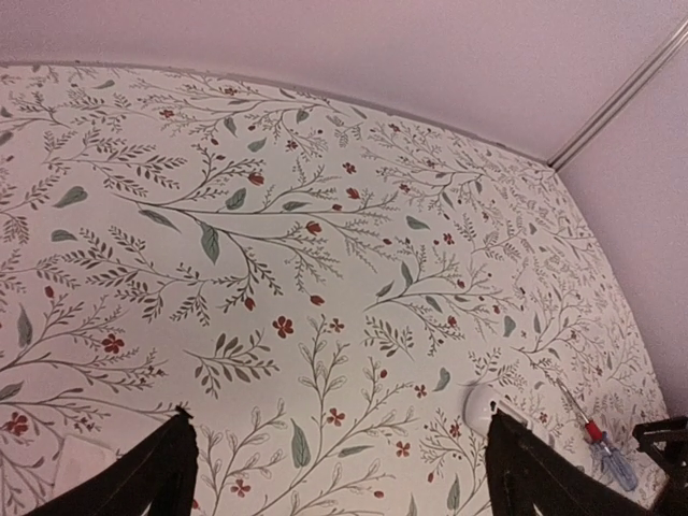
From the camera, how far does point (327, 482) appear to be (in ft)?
0.728

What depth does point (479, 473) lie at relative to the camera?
0.270 m

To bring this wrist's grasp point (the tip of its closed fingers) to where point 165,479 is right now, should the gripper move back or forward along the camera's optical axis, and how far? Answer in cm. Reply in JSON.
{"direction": "back", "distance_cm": 2.1}

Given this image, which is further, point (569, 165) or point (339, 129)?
point (569, 165)

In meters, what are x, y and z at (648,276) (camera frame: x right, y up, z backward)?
(0.658, -0.051, -0.592)

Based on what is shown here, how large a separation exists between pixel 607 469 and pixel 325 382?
1.352 feet

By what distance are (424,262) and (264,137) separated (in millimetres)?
218

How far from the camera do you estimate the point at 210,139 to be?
346 mm

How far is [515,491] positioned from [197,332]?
224mm

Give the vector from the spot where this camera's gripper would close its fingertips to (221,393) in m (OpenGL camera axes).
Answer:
(-0.081, -0.044, -0.134)

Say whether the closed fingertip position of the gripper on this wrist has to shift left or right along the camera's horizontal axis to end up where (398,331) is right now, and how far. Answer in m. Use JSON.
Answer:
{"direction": "right", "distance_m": 0.051}

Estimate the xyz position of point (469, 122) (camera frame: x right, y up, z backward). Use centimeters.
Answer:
(23.7, 24.2, -62.1)

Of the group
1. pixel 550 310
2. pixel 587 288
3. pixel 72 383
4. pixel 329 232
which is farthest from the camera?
pixel 587 288

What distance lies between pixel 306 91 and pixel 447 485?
1.583ft

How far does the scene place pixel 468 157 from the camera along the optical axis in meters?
0.563

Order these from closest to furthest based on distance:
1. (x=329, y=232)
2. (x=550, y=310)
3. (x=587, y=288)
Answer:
1. (x=329, y=232)
2. (x=550, y=310)
3. (x=587, y=288)

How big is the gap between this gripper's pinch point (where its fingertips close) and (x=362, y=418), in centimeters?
18.3

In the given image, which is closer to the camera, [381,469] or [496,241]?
[381,469]

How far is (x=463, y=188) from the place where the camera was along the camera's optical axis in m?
0.500

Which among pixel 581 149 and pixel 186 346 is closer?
pixel 186 346

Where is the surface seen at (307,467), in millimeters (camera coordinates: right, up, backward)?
(-23, -147, -223)

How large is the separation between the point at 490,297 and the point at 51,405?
0.427 meters

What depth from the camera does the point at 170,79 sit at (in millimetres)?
370

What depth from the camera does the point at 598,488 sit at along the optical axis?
51mm

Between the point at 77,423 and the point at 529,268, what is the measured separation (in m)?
0.530

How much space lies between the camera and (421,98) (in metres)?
0.557

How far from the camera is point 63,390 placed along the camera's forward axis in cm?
17.9
